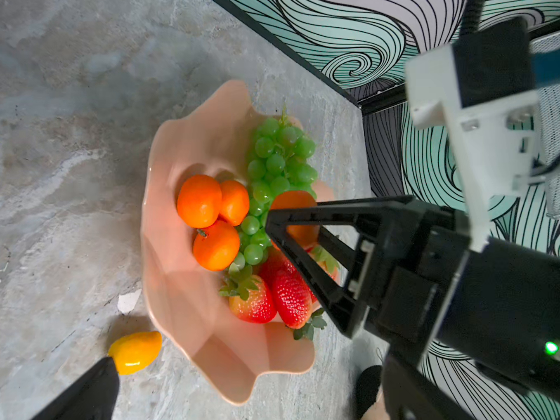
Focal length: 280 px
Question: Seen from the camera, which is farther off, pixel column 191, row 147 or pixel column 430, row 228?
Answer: Pixel column 191, row 147.

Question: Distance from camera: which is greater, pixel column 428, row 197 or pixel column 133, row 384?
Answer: Pixel column 428, row 197.

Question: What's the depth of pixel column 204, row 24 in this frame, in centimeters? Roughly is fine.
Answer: 31 cm.

